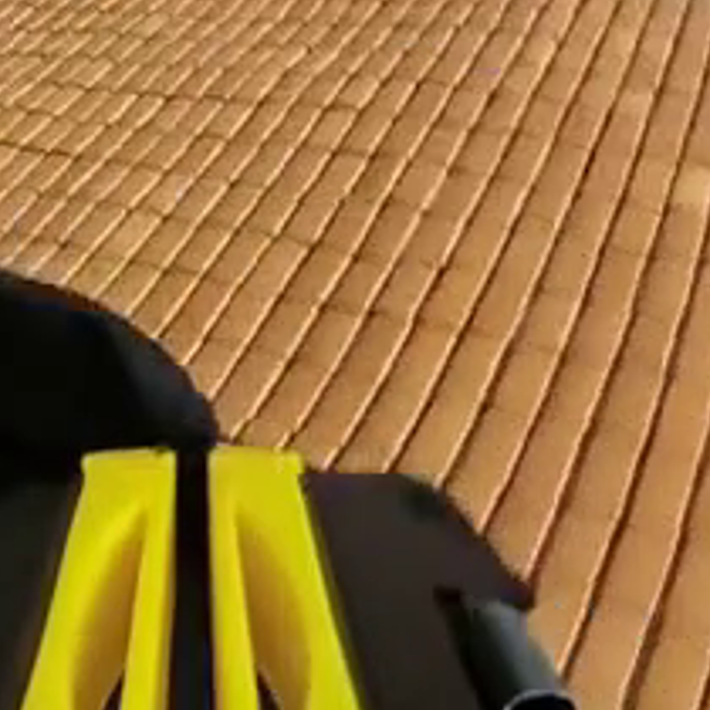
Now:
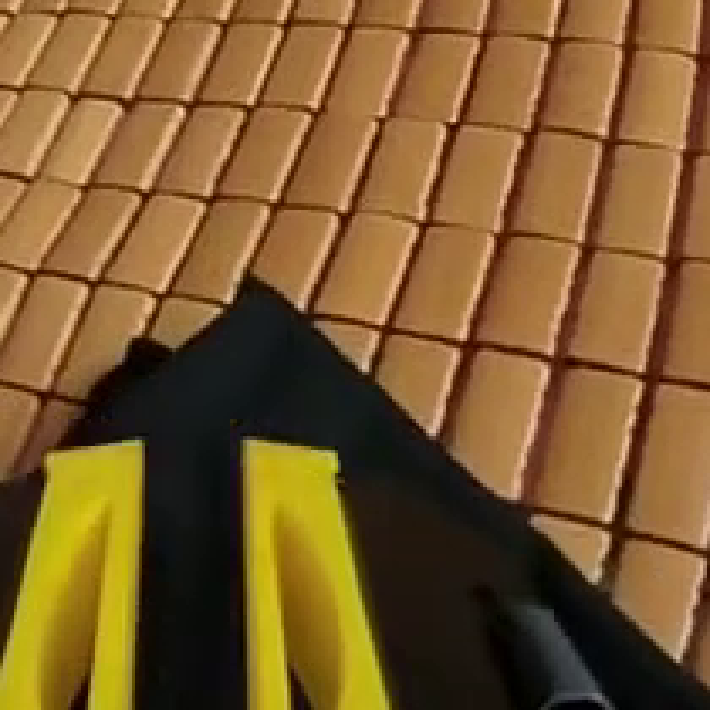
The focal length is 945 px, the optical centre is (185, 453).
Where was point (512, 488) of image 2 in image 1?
hidden
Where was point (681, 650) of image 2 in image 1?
out of view
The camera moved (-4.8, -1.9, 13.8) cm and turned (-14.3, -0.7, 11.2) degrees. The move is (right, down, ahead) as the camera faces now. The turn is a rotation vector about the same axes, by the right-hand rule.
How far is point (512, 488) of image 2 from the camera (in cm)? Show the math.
Same point in image 1: hidden, so can't triangulate
Depth ≈ 25.1 cm
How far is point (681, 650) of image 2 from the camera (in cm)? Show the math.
Same point in image 1: out of view, so can't triangulate
Depth ≈ 21.8 cm
